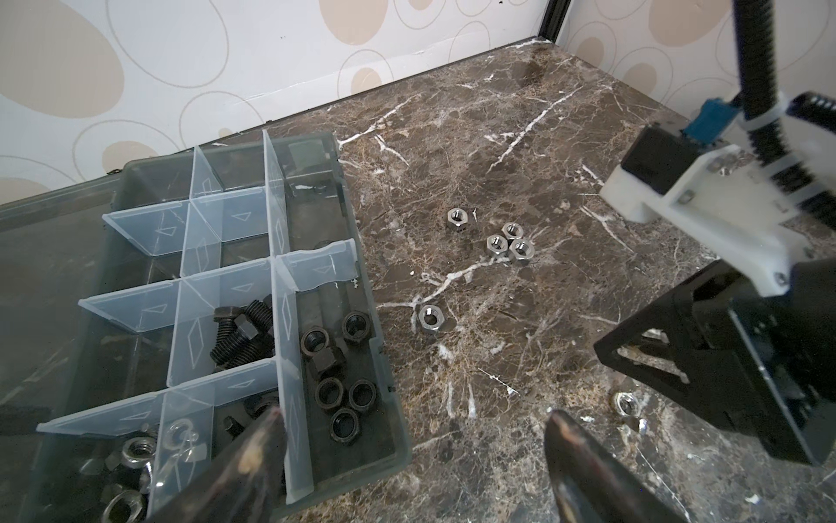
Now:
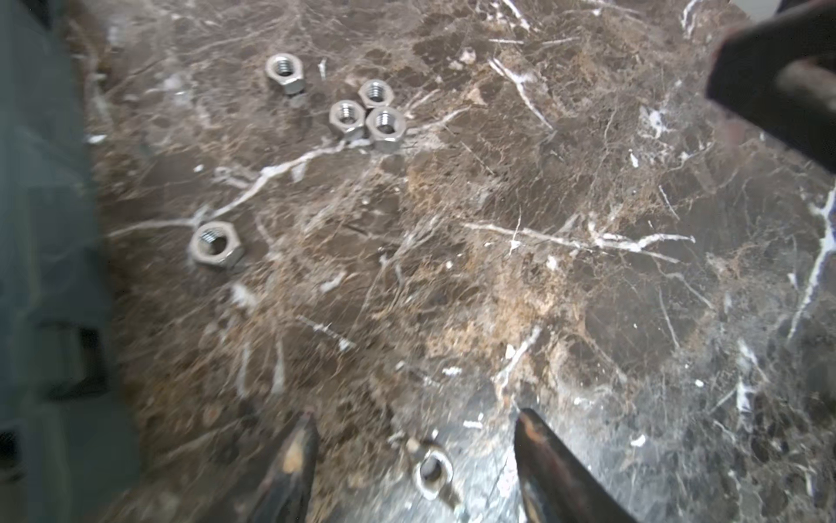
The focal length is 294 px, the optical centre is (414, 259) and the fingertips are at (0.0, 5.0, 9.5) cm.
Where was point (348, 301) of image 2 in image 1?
[509, 362]
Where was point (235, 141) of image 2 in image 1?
[430, 258]
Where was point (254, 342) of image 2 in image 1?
[454, 382]
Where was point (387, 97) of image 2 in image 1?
[520, 233]
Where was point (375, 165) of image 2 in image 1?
[515, 274]
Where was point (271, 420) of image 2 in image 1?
[470, 436]
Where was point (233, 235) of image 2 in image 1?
[441, 313]
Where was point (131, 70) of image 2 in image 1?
[372, 218]
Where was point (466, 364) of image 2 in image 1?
[596, 415]
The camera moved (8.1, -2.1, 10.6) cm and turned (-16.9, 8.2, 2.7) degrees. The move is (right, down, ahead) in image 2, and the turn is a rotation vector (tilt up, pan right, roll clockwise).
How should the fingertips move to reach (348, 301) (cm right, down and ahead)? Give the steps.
Same point in image 1: (509, 362)
Lens distortion: small
Corrected for the turn = (509, 362) rotated by (16.9, -8.2, -2.7) degrees = (463, 266)
Parallax in x = 463 - 348 = 115 px
Pixels from centre = 463 - 414 = 49 px
Depth = (focal length × move right - pixels from centre × move ahead) / parallax = (294 × 8.1 - 49 × 10.6) / 115 = (2381.4 - 519.4) / 115 = 1862 / 115 = 16.2 cm
Right of the camera = (x - centre x) × depth / focal length = (348 - 414) × 16.2 / 294 = -3.6 cm
Down from the camera = (y - centre y) × depth / focal length = (301 - 259) × 16.2 / 294 = 2.3 cm
From the fingertips = (right, down, depth) - fingertips = (-3.6, 2.3, 16.2) - (0.0, 5.0, 9.5) = (-3.6, -2.7, 6.7) cm
Would closing now pinch that exact spot? no
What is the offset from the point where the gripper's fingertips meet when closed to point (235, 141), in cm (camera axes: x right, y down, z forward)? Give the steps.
Same point in image 1: (430, 258)
Lens distortion: small
Corrected for the turn = (430, 258) rotated by (16.9, -8.2, -2.7) degrees = (385, 169)
Parallax in x = 385 - 235 = 150 px
Pixels from centre = 385 - 414 = -29 px
Depth = (focal length × move right - pixels from centre × move ahead) / parallax = (294 × 8.1 - (-29) × 10.6) / 150 = (2381.4 - (-307.4)) / 150 = 2688.8 / 150 = 17.9 cm
Right of the camera ≈ -10.9 cm
Down from the camera ≈ -6.7 cm
From the fingertips = (right, down, depth) - fingertips = (-10.9, -6.7, 17.9) - (0.0, 5.0, 9.5) = (-10.9, -11.7, 8.4) cm
Would closing now pinch that exact spot? no
